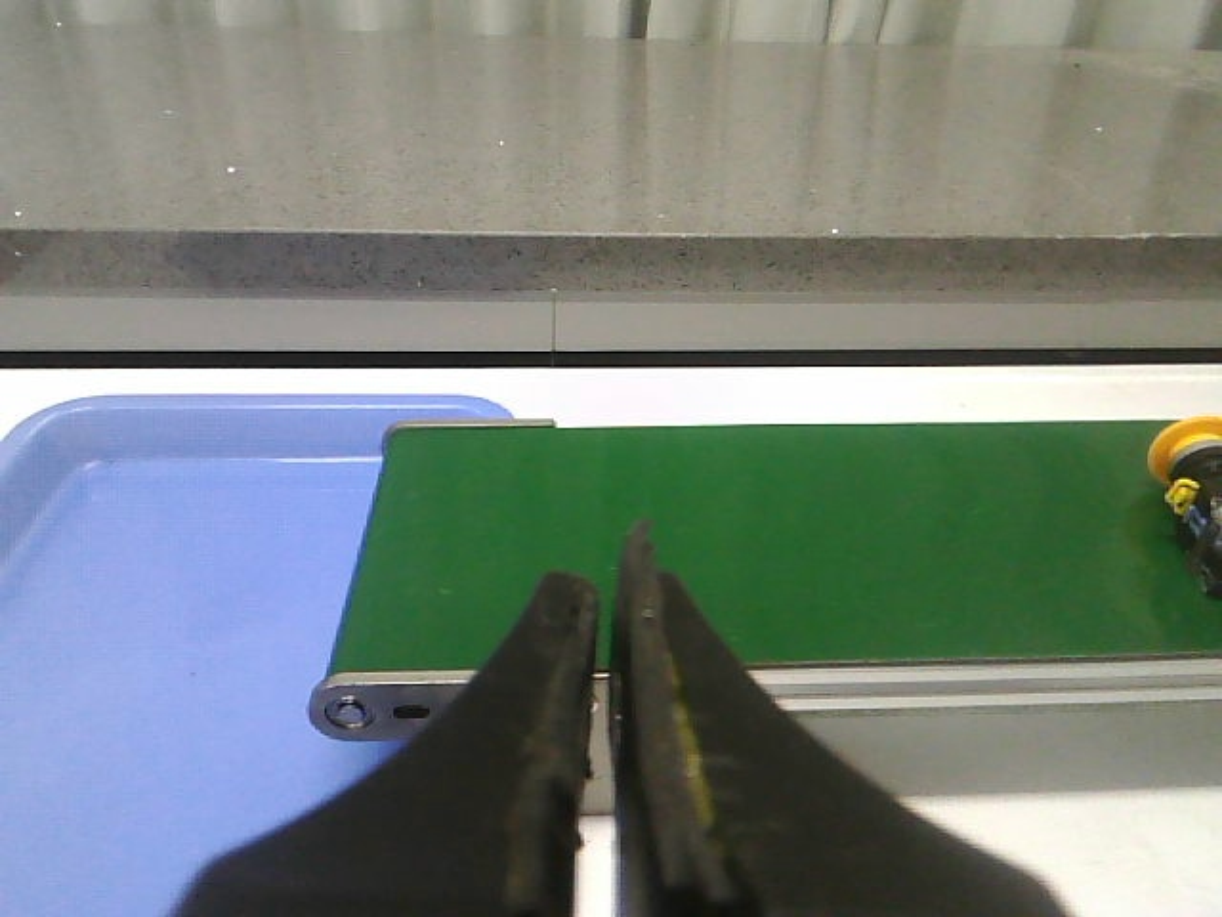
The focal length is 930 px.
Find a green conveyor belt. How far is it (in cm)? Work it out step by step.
Location: (905, 539)
Opposite edges: (362, 551), (1170, 533)
Size in pixels = √((1170 − 362)² + (551 − 533)²) = 808 px
True size ≈ 32.0 cm
Depth = focal length × true size / size in pixels = 930 × 32.0 / 808 = 36.8 cm
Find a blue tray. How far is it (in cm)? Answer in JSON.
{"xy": [180, 533], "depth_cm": 47.1}
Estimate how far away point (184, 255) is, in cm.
57.6
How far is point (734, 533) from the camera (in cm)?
37.6
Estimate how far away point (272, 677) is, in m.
0.393
